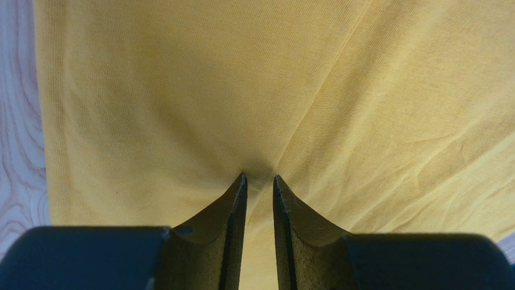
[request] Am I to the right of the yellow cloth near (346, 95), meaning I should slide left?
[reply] Nope.
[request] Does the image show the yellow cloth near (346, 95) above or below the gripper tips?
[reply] In the image, the yellow cloth near (346, 95) is above the gripper tips.
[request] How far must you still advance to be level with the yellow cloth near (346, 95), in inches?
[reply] Depth-wise, along the approach, the yellow cloth near (346, 95) lies in front of the fingers by 0.7 in.
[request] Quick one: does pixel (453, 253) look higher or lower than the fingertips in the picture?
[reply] Pixel (453, 253) is lower in the picture.
